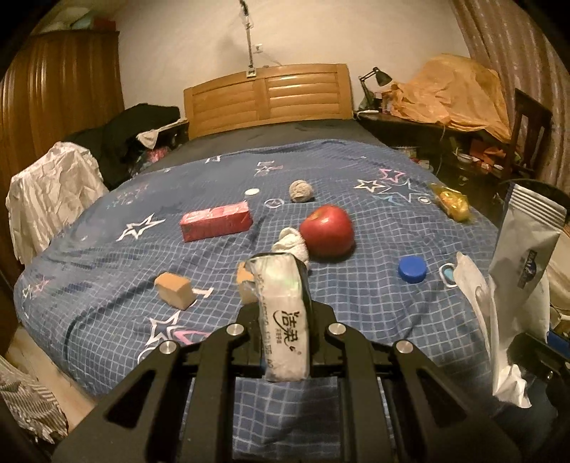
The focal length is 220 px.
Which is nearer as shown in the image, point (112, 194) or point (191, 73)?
point (112, 194)

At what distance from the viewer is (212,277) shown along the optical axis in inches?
11.73

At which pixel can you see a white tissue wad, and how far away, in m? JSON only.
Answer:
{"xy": [292, 244], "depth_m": 0.282}

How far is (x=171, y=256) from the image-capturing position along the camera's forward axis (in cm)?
35.1

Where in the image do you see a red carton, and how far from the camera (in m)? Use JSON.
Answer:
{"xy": [216, 221], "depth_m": 0.376}

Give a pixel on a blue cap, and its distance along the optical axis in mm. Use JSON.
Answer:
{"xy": [412, 269], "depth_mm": 244}

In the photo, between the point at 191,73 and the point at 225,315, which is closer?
the point at 225,315

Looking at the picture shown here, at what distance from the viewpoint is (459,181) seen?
1.008 meters

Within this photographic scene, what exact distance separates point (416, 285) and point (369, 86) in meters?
1.922

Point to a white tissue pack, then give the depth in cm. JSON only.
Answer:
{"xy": [283, 321], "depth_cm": 6.9}

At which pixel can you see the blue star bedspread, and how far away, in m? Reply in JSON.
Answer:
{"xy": [356, 303], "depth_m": 0.232}

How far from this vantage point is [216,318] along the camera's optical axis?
0.231 m

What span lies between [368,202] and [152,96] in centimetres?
240.6

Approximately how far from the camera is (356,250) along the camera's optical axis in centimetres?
30.8

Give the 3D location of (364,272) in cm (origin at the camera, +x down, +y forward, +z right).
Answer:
(4.8, 27.1, 10.0)

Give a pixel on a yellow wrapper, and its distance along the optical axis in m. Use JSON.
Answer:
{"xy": [451, 201], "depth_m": 0.330}

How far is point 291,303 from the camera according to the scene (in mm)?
70

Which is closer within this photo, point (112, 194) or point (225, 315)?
point (225, 315)

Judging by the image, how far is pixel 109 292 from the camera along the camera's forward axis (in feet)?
0.868

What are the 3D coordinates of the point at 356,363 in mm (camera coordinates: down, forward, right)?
(42, 60, 23)

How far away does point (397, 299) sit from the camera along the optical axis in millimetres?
224

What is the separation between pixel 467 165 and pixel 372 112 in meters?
0.907

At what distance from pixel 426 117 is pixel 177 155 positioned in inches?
67.09
